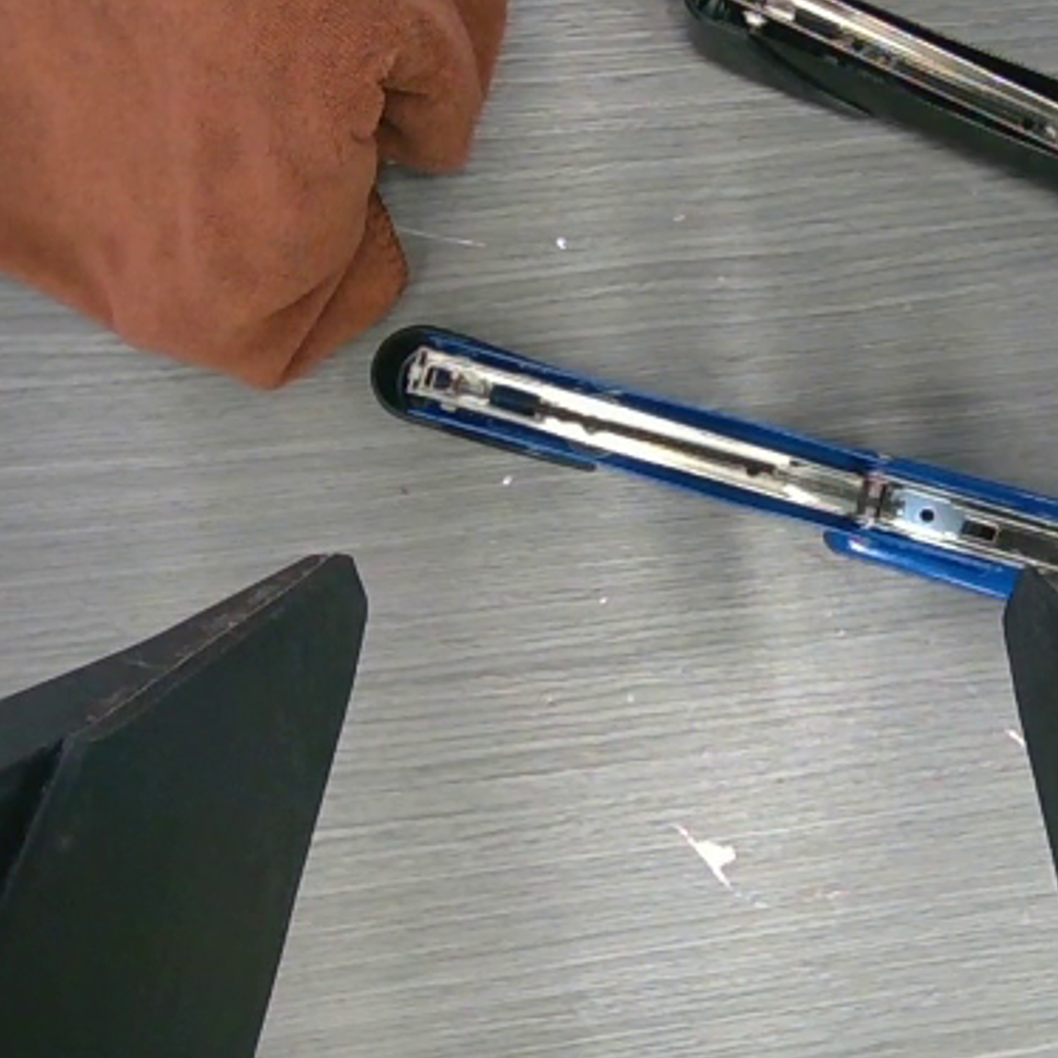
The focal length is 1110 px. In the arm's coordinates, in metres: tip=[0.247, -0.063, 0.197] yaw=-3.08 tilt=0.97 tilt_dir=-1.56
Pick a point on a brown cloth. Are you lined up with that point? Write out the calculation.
Brown cloth: at (159, 21)
Spot straight below the gripper: (639, 568)
Error right in the image ≈ -0.114 m
Error up in the image ≈ 0.123 m
Image right, in the arm's axes = (cos(yaw), sin(yaw)) = (cos(-3.08), sin(-3.08)) = (-0.998, -0.062)
Image up, in the arm's axes = (-sin(yaw), cos(yaw)) = (0.062, -0.998)
Move = error right * image right + error up * image up = -0.114 * (-0.998, -0.062) + 0.123 * (0.062, -0.998) = (0.121, -0.116) m
Target = tip + move = (0.247, -0.063) + (0.121, -0.116) = (0.368, -0.179) m
Length of the move = sqrt(0.121^2 + (-0.116)^2) = 0.168 m
Lined up (within 0.02 m)? 0.168 >= 0.02, so no
